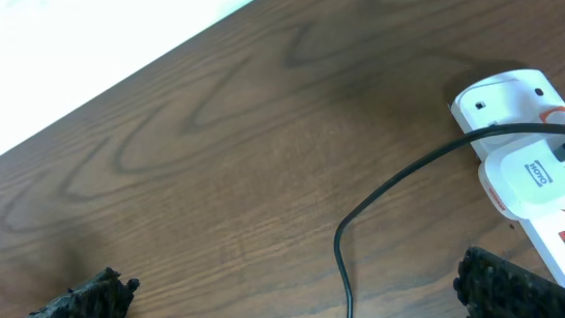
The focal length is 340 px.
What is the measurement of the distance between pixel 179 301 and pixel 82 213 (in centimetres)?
17.3

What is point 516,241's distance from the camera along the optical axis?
0.837 ft

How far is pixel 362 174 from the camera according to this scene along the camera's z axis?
0.304 m

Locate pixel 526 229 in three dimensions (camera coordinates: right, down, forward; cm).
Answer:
(18.0, 5.2, 24.7)

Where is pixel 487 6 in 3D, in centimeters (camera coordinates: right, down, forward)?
(18.3, -13.5, 30.1)

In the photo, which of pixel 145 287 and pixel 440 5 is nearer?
pixel 440 5

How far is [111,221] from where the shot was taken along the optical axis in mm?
384

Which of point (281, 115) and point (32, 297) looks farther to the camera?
point (32, 297)

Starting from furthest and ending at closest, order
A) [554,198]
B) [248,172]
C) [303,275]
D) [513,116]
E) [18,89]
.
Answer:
1. [18,89]
2. [248,172]
3. [303,275]
4. [513,116]
5. [554,198]

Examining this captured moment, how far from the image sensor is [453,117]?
290 millimetres

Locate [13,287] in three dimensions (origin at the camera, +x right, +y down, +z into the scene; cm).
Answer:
(-33.8, 16.2, 41.0)

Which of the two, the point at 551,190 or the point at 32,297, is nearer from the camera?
the point at 551,190

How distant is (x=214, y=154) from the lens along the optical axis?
1.176ft

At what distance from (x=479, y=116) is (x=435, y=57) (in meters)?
0.078

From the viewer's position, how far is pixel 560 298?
6.3cm

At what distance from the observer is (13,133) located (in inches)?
17.44

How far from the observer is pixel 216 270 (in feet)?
1.078

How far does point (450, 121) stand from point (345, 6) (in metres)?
0.158

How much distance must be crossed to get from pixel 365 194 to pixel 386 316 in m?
0.102

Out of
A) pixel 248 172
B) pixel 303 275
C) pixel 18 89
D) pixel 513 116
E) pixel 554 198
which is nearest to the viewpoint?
pixel 554 198

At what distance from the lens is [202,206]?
1.148 ft

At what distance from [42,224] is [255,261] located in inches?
11.67

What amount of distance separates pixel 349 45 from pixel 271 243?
0.685 ft
